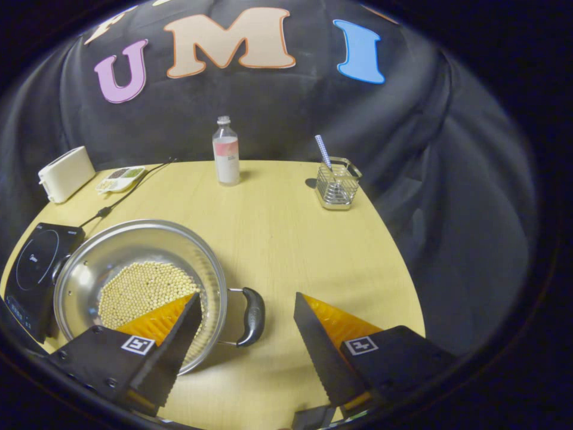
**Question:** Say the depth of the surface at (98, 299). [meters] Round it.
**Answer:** Approx. 0.16 m.

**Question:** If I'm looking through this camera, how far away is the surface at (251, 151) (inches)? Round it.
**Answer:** Approx. 24 in.

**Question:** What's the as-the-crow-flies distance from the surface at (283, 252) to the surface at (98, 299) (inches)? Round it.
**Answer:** Approx. 13 in.

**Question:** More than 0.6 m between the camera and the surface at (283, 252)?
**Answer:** No.

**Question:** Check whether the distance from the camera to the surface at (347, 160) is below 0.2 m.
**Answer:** No.

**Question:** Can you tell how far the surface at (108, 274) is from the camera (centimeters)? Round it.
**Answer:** Approx. 20 cm.

